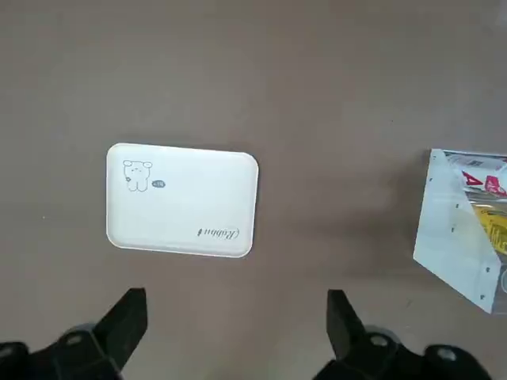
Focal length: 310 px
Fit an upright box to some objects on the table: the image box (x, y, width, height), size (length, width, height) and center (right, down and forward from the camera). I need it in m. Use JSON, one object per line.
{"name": "white rectangular tray", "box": [414, 149, 87, 164], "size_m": [0.227, 0.019, 0.210], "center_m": [0.352, 0.048, 0.533]}

